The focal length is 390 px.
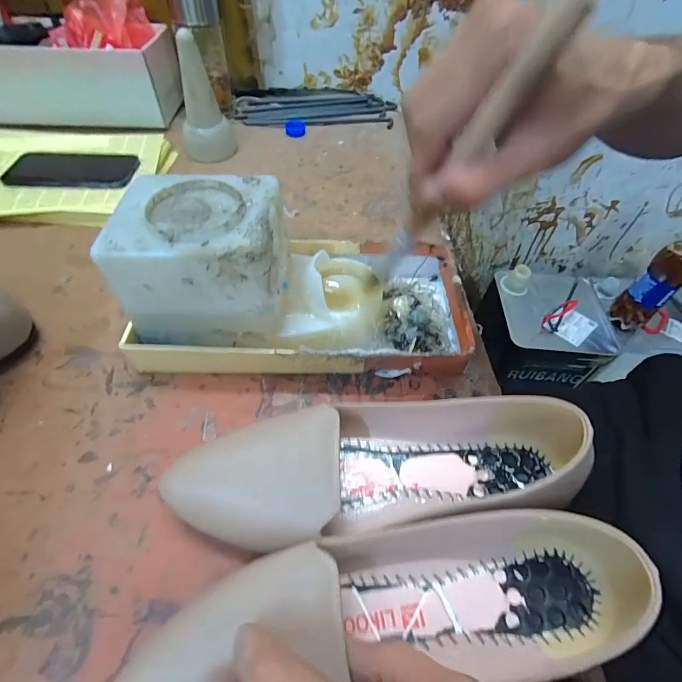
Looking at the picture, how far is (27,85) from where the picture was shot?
0.521 m

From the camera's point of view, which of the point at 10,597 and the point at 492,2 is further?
the point at 10,597

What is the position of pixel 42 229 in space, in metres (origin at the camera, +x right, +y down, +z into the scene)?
(-0.339, -0.127, 0.440)

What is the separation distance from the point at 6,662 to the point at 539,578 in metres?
0.306

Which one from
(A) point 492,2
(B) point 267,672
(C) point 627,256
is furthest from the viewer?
(C) point 627,256

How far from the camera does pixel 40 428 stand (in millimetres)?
297

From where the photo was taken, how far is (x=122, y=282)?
0.261m

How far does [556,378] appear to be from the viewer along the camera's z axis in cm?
88.5

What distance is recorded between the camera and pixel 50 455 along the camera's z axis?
0.928 feet

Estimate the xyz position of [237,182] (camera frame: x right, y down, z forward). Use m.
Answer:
(-0.080, -0.122, 0.296)

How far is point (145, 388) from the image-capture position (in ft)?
1.043

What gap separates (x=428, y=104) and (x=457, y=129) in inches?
0.93

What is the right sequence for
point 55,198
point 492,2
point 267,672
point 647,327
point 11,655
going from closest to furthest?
point 267,672, point 492,2, point 11,655, point 55,198, point 647,327

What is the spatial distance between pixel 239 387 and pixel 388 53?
0.610 m

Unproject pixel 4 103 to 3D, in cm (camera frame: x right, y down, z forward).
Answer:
(-47.0, -33.0, 53.9)

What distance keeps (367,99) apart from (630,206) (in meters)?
0.685

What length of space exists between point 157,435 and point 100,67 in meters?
0.505

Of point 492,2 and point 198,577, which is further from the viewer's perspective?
point 198,577

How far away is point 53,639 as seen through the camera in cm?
21.9

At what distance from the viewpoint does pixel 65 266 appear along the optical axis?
40.9cm

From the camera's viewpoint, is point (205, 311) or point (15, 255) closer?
point (205, 311)

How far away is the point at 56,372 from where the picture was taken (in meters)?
0.324

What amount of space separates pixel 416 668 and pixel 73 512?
0.235 metres
